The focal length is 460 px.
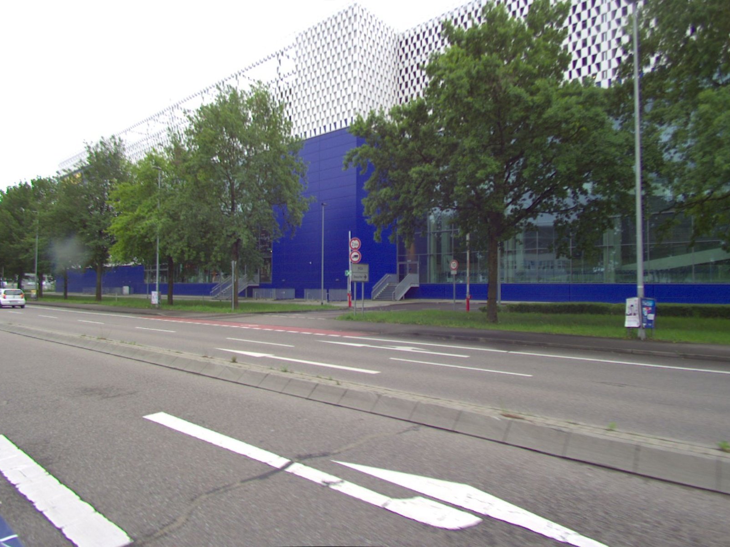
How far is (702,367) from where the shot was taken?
32.5 ft

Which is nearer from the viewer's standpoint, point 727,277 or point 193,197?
point 193,197

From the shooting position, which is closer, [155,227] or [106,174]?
[155,227]

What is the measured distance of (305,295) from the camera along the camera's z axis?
1897 inches

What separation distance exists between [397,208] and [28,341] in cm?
1604

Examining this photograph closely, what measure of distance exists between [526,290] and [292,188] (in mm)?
22441

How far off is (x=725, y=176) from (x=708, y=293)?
987 inches

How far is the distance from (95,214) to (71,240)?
4.16 m

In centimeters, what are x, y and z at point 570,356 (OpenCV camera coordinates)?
(485, 191, 1118)

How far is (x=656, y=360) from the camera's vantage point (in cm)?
1084

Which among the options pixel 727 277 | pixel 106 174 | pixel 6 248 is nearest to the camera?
pixel 727 277

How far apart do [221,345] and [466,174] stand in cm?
1035

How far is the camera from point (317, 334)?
52.5 ft

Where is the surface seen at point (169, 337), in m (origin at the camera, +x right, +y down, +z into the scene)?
(-6.08, 1.93, 13.81)

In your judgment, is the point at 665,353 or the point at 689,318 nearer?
the point at 665,353

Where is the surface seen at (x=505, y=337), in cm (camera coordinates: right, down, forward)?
(447, 199, 1496)

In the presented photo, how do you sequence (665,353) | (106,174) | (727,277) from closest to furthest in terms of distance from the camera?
(665,353) < (727,277) < (106,174)

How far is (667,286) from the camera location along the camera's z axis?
115ft

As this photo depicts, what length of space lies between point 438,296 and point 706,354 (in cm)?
3491

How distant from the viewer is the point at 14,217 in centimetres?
5849

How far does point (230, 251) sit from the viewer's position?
34.4 m

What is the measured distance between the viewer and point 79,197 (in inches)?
1768

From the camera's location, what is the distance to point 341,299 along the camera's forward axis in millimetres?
45005
